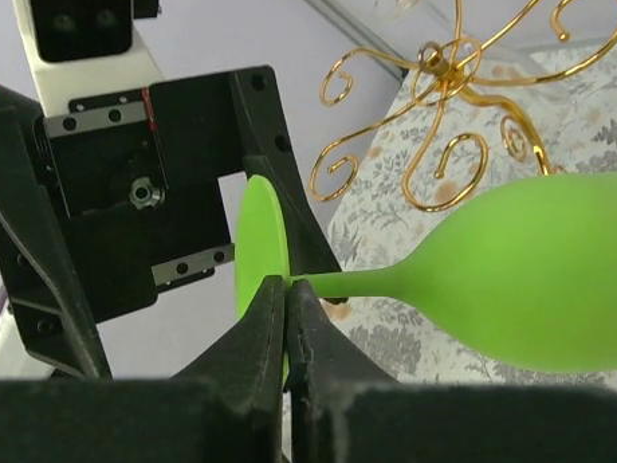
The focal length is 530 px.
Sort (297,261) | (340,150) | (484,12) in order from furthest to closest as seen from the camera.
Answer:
(340,150), (484,12), (297,261)

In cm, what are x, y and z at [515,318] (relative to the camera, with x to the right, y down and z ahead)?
(7.0, 2.9, 18.0)

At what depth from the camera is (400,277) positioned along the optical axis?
0.627ft

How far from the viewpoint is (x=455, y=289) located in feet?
0.61

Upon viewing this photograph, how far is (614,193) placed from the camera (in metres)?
0.19

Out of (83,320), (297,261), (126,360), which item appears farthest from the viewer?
(126,360)

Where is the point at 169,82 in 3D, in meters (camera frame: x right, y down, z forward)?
(-0.064, -0.069, 0.240)

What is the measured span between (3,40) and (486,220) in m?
0.80

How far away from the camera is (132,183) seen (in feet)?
0.81

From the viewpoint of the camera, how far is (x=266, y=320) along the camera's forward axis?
0.10 metres

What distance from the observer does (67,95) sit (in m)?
0.23

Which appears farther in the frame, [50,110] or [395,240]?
[395,240]

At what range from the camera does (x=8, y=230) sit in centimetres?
18.7

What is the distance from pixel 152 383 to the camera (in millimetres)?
33

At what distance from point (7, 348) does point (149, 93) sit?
25.5 centimetres

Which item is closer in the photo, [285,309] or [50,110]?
[285,309]

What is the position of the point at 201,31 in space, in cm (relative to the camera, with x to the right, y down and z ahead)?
(-18.1, -33.9, 87.3)

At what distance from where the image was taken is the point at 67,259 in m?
0.19

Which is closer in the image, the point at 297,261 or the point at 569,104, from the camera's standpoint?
the point at 297,261

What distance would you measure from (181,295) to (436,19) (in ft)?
2.12

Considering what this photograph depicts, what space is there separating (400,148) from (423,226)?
189 millimetres

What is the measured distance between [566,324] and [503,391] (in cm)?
16.2

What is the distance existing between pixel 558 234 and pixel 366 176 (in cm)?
79.5
